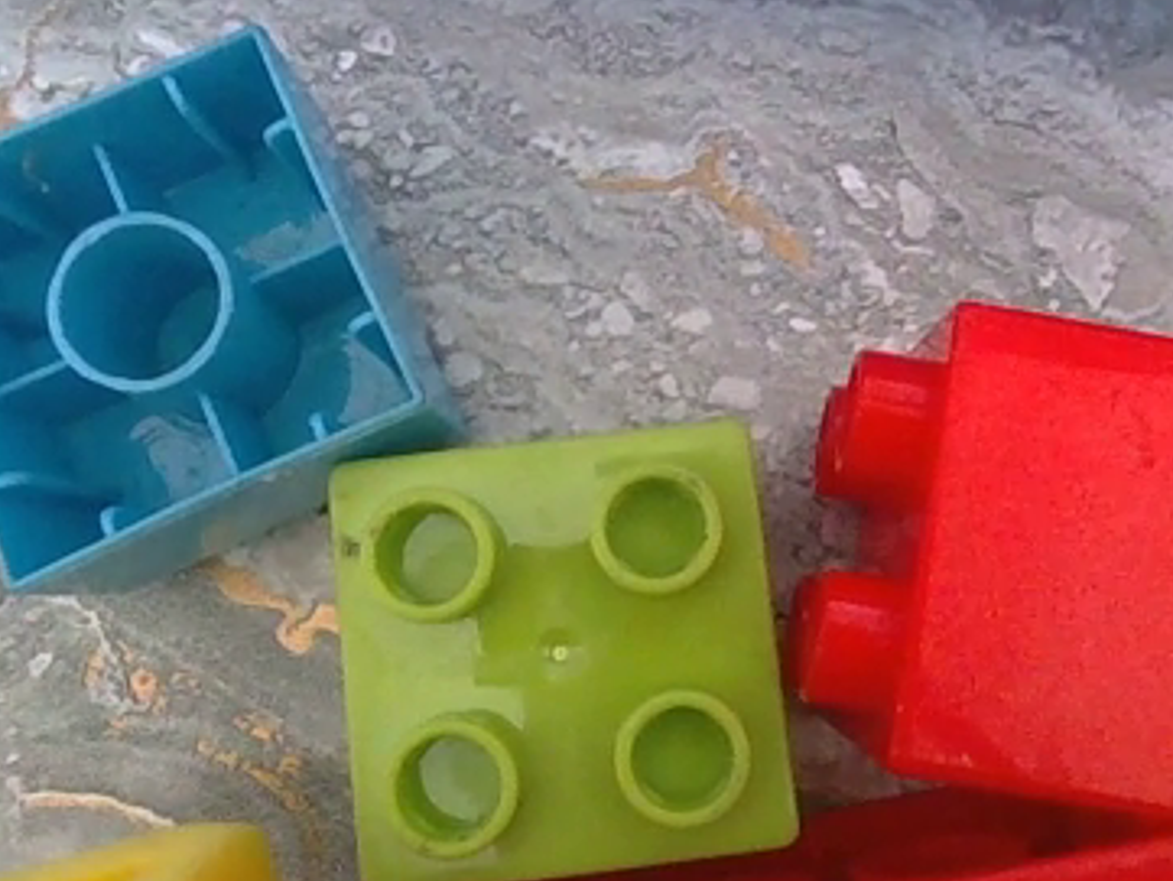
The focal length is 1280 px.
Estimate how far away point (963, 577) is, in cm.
8.3
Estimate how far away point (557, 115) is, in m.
0.118
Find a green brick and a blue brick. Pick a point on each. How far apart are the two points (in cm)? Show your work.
Green brick: pixel (563, 700), depth ≈ 9.2 cm
Blue brick: pixel (144, 284), depth ≈ 10.1 cm
Offset in the image plane ≈ 4.6 cm
Depth offset = 10.1 - 9.2 = 0.9 cm
Straight-line distance = sqrt(offset in the image plane^2 + depth offset^2) = sqrt(4.6^2 + 0.9^2) = 4.7 cm
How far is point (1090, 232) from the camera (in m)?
0.119
